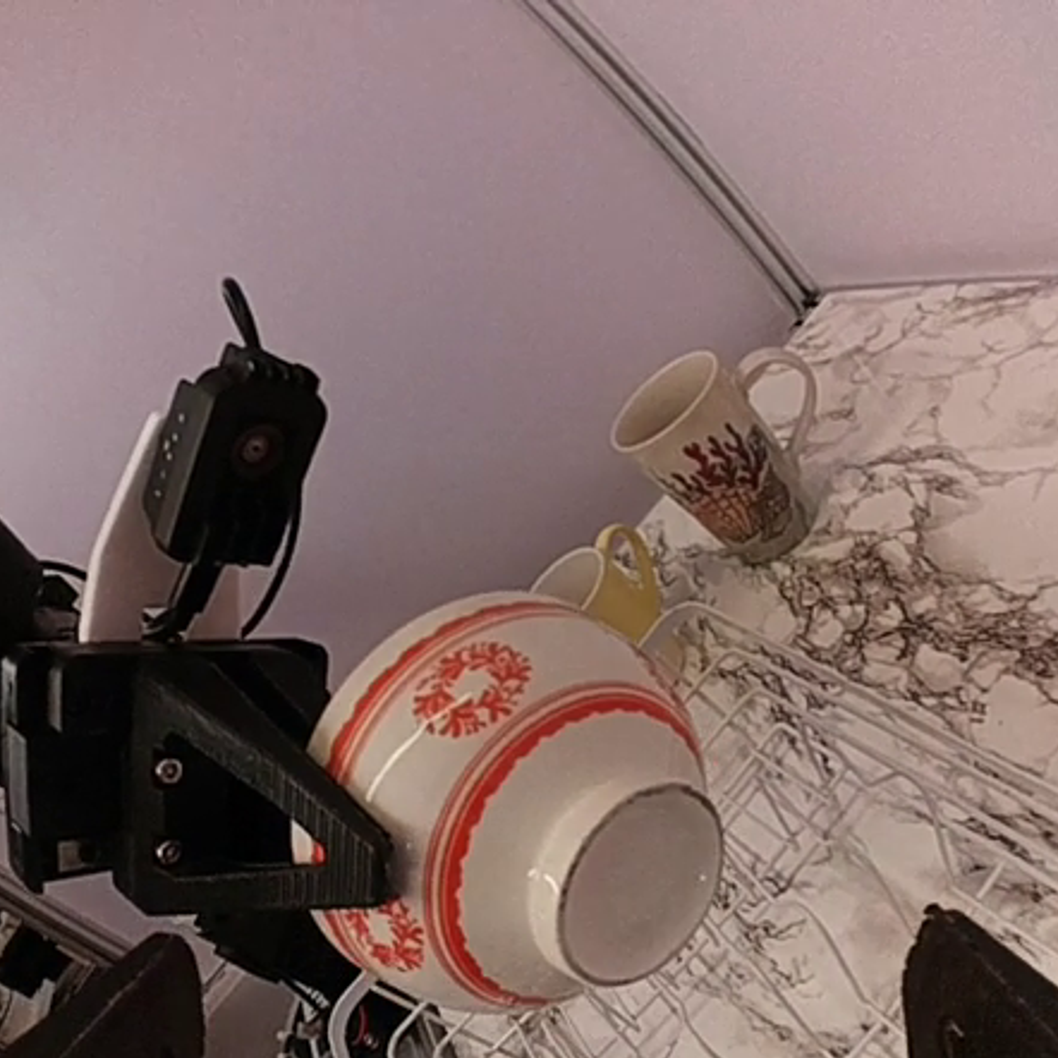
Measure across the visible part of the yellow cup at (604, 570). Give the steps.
Physical size ≈ 7.0 cm
Edge pixels: (568, 553), (658, 597)
Size in pixels = √((658 − 568)² + (597 − 553)²) = 100 px
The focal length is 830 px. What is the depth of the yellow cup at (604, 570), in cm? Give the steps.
Distance = focal length × physical size ÷ size in pixels = 830 × 7.0 ÷ 100 = 58.1 cm
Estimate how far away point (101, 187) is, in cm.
59.8
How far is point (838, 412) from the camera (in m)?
0.633
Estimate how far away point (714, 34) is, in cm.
60.3
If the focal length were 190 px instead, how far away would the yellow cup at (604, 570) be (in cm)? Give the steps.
Distance = focal length × physical size ÷ size in pixels = 190 × 7.0 ÷ 100 = 13.3 cm
